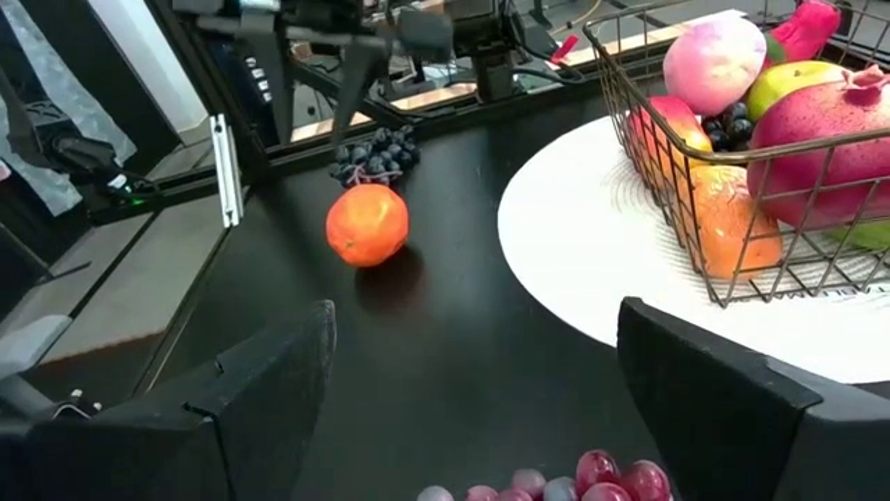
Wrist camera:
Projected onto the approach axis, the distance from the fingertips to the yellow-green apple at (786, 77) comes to 289 mm.
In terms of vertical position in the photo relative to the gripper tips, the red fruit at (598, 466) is further down.
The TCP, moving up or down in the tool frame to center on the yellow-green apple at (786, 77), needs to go 57 mm up.
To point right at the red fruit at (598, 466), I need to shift 57 mm right and 101 mm down.
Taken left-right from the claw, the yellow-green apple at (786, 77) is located 266 mm right.
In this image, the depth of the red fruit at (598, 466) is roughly 194 mm.
